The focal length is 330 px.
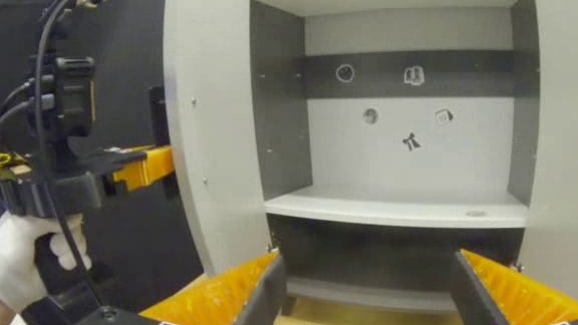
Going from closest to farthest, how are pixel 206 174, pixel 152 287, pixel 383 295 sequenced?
1. pixel 206 174
2. pixel 383 295
3. pixel 152 287

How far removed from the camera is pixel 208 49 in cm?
40.1

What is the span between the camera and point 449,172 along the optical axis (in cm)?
69.0

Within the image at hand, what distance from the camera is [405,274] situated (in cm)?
67.2

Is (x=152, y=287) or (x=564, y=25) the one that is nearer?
(x=564, y=25)

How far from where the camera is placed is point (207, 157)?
0.428 m

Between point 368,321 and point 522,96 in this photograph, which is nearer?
point 522,96

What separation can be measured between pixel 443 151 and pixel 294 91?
1.247ft

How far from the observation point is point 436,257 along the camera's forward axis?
26.47 inches

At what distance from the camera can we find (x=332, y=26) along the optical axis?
2.256ft

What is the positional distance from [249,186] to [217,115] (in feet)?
0.528

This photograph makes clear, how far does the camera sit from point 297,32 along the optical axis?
0.679m

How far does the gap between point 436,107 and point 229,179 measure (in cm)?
48.2

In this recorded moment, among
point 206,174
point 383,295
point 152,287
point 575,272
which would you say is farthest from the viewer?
point 152,287

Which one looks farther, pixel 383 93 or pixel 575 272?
pixel 383 93

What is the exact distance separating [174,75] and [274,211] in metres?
0.349

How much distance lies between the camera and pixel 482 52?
55.9cm

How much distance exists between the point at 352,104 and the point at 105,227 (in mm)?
1044

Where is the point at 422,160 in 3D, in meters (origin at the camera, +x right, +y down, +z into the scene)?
(0.315, -0.001, 0.711)

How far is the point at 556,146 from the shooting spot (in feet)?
0.945

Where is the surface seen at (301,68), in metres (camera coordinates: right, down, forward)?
(0.024, -0.250, 0.730)

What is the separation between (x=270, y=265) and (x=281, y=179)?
531 mm

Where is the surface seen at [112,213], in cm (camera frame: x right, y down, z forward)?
(-67.7, 22.4, 107.4)
